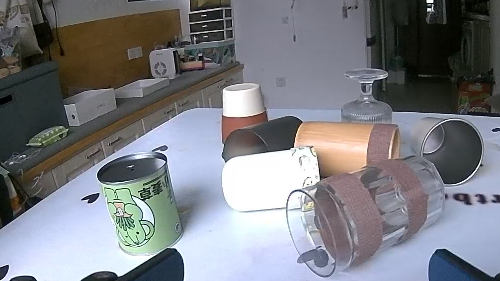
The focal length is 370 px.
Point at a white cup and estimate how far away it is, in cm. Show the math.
Position in the image: (242, 100)
Opposite edges: (222, 100), (263, 100)
Size in the image = 263 - 222 = 41 px
Real size ≈ 5.8 cm
Depth = focal length · real size / size in the image = 370 · 5.8 / 41 = 52.3 cm
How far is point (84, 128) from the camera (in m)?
1.531
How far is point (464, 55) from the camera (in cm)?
368.2
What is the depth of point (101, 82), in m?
2.195
